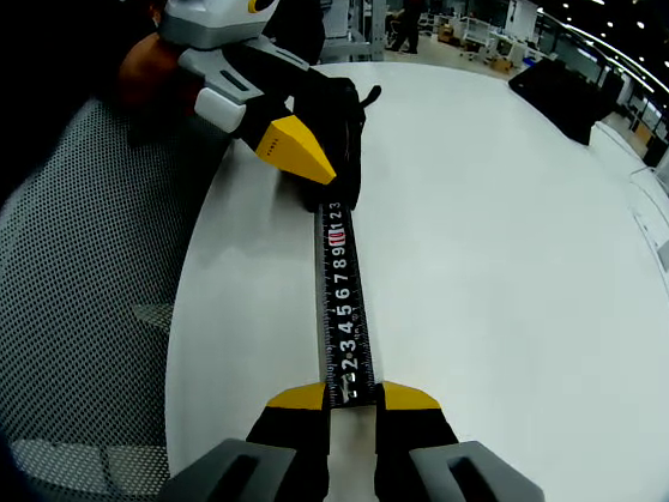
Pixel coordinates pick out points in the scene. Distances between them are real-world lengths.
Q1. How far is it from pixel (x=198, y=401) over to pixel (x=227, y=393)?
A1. 1 inch

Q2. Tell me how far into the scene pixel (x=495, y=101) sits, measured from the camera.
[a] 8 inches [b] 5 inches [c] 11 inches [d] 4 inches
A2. c

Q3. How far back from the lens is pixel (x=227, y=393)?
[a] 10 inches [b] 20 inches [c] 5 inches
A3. c

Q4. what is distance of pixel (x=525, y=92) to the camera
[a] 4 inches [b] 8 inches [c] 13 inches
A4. c

